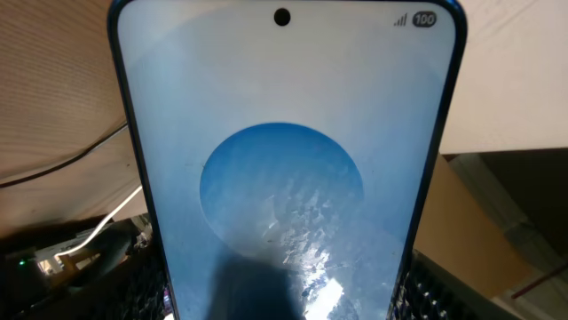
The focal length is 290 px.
> Find the distance between pixel (170, 52) and the camera.
A) 36 millimeters
B) 65 millimeters
B
> Measure how far pixel (170, 52) and pixel (33, 148) are from each other.
A) 294 millimeters
B) 134 millimeters
C) 642 millimeters
A
> Compare the depth of pixel (343, 181) and pixel (33, 148). Which is farther?
A) pixel (343, 181)
B) pixel (33, 148)
B
> What distance separates pixel (304, 119) from the camera?
A) 70 millimeters
B) 100 millimeters
A
